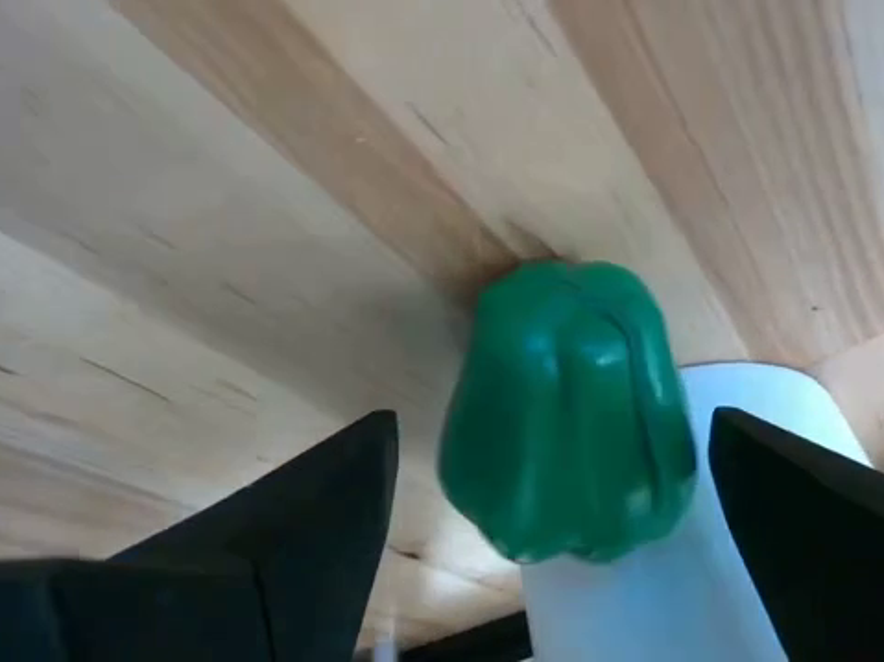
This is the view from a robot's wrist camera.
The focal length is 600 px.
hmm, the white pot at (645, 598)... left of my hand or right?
Right, that's it.
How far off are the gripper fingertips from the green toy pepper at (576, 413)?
Looks like 11 millimetres.
